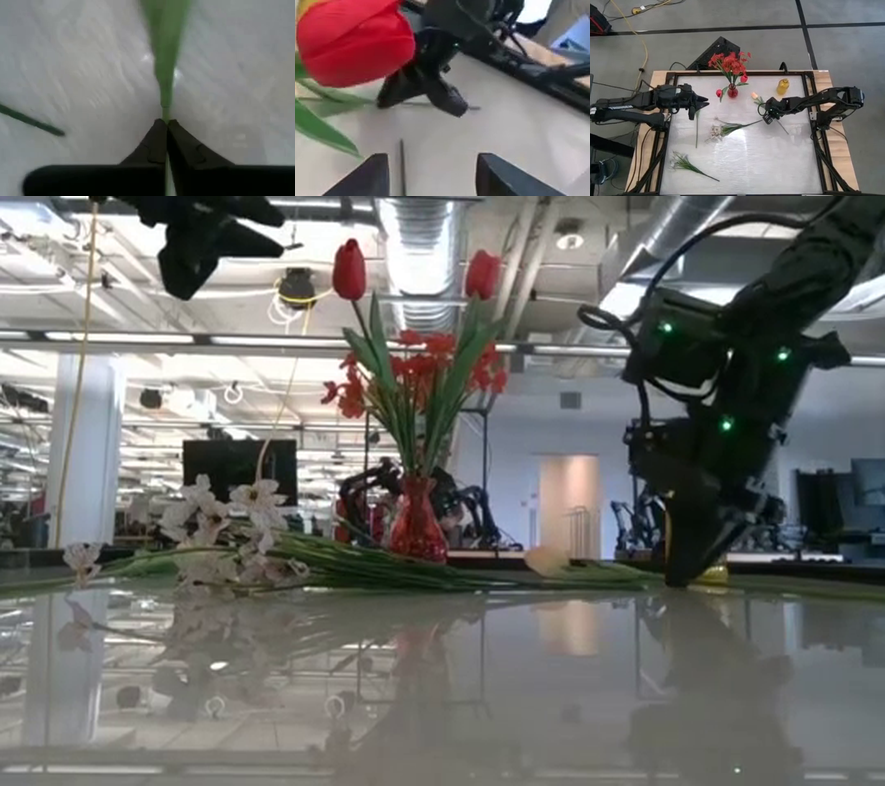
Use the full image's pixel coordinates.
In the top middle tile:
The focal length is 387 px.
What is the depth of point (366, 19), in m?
0.13
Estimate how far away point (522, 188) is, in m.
0.08
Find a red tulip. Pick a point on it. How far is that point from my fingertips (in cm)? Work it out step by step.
Where the fingertips would meet: at (433, 173), depth ~ 11.0 cm
Red tulip: at (358, 38), depth ~ 13.6 cm
Ahead = object depth - fingertip depth = 13.6 - 11.0 = 2.6 cm
Right of the fingertips ~ -2.4 cm
Down from the fingertips ~ -4.3 cm
Distance = sqrt(ahead**2 + right**2 + down**2) = sqrt(2.6**2 + (-2.4)**2 + (-4.3)**2) = 5.6 cm
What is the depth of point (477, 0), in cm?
39.1
